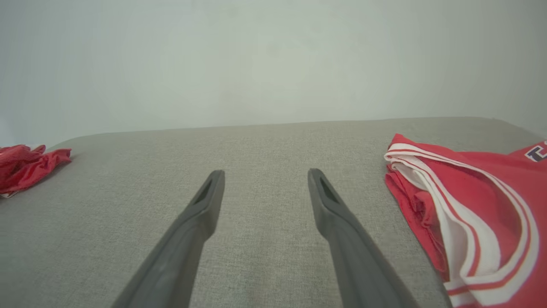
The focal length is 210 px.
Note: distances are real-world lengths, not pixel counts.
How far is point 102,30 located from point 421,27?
0.763 m

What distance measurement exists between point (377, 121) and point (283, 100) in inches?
9.99

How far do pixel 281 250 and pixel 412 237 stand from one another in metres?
0.111

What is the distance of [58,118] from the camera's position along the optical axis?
0.698 meters

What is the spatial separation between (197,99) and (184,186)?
0.394m

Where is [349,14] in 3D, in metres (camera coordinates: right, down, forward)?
(0.162, -0.288, 0.431)

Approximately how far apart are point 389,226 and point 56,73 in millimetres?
929

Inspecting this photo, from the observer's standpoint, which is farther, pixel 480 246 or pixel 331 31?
pixel 331 31

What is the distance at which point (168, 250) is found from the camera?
0.202 feet

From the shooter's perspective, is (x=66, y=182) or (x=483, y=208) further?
(x=66, y=182)

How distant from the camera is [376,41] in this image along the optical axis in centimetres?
45.0

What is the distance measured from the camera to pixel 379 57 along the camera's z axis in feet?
1.529

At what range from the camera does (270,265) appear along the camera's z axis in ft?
0.557

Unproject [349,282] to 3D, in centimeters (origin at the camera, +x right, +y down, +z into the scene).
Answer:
(2.3, 3.9, 6.1)

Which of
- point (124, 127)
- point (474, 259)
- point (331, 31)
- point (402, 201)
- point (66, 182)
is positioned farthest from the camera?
point (124, 127)

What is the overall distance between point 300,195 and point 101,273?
201mm

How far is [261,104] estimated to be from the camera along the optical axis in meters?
0.571

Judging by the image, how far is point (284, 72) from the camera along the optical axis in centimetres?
51.7

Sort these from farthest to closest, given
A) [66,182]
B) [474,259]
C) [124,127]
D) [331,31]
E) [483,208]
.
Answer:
[124,127] → [331,31] → [66,182] → [483,208] → [474,259]

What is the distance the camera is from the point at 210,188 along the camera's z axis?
0.089 m

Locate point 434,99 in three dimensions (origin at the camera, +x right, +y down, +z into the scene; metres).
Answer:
(0.389, -0.126, 0.492)

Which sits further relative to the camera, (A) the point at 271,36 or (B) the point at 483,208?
(A) the point at 271,36

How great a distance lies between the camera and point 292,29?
1.522 ft
